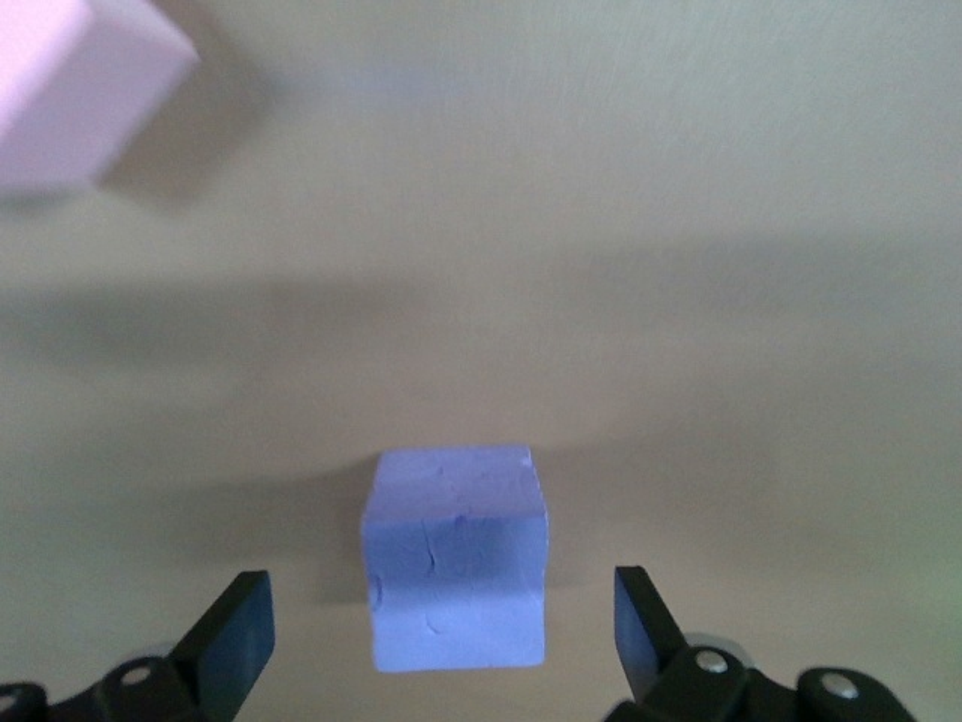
If the gripper were lined up over the indigo-purple block at pixel (x=456, y=518) but meant to reach the purple block at pixel (x=87, y=66), which way should it shift in the image, right or left? left
Seen by the camera, which item is not farther right, the purple block at pixel (x=87, y=66) or the indigo-purple block at pixel (x=456, y=518)? the purple block
A curtain is raised over the photo from its bottom edge. Which of the purple block at pixel (x=87, y=66) or the indigo-purple block at pixel (x=456, y=518) gets covered first? the indigo-purple block
Scanning the photo from top to bottom, which of the purple block at pixel (x=87, y=66) or the indigo-purple block at pixel (x=456, y=518) would you reach first? the purple block
